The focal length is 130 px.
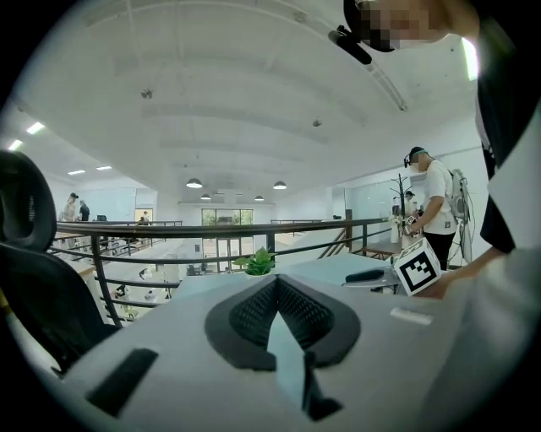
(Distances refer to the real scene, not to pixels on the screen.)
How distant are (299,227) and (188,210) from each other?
6635 mm

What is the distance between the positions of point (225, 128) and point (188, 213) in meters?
4.702

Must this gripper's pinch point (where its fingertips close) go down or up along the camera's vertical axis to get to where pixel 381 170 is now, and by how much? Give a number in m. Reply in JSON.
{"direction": "up", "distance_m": 1.112}

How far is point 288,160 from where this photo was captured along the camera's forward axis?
17.044 feet

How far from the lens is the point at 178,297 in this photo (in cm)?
38.6

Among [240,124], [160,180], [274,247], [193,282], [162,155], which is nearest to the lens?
[193,282]

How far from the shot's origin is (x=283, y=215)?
6.668 metres

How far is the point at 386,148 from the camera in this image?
2258 mm

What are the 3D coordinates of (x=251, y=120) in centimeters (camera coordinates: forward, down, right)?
(298.5, -254.6, -62.8)

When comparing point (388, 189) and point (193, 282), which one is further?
point (388, 189)

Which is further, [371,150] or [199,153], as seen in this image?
[199,153]

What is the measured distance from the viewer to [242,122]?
300.3 cm

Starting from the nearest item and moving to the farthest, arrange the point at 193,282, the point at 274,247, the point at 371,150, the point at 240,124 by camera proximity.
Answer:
the point at 193,282 < the point at 274,247 < the point at 371,150 < the point at 240,124

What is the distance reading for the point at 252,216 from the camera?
6.627 metres

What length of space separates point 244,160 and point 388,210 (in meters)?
5.781

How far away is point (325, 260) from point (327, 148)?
4.377 m

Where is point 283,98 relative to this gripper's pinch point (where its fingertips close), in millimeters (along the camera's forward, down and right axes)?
(2168, -2650, 195)

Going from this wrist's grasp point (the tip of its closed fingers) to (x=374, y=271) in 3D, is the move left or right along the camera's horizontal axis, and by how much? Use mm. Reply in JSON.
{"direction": "right", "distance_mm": 235}

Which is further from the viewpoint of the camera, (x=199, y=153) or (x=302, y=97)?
(x=199, y=153)

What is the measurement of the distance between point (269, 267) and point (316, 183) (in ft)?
15.556

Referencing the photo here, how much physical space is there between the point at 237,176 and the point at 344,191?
4.982m

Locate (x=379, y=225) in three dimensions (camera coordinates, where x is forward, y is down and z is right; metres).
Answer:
(3.559, 0.417, 3.505)

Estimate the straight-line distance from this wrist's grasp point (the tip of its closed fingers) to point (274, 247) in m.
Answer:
0.901

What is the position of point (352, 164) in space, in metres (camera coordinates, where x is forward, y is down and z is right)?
(3.247, -1.415, 2.257)

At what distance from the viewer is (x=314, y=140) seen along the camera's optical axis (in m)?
3.813

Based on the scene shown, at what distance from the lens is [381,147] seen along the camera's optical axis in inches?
93.25

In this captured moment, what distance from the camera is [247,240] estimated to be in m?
8.345
